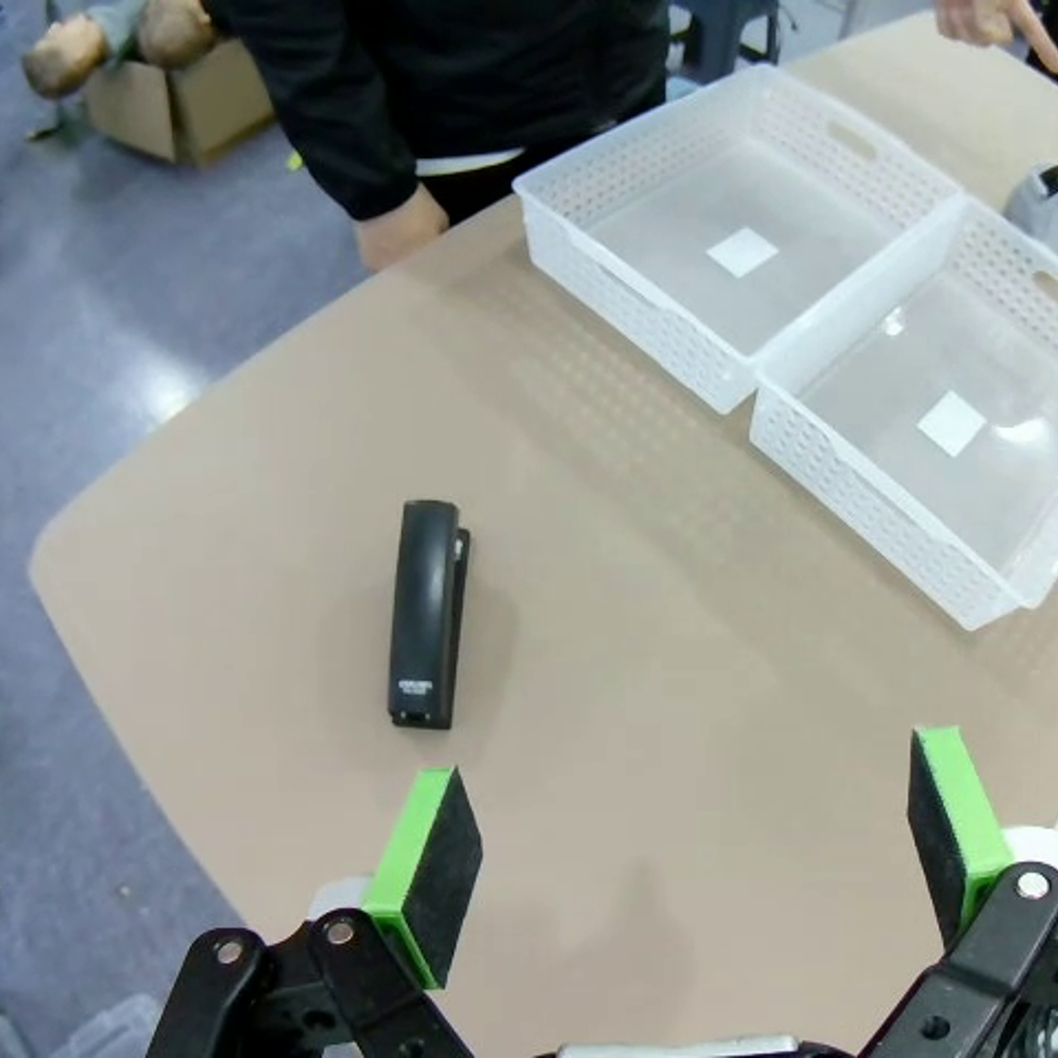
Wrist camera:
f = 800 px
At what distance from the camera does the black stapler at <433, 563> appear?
40.3 cm
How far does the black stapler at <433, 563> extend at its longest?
11.9 cm
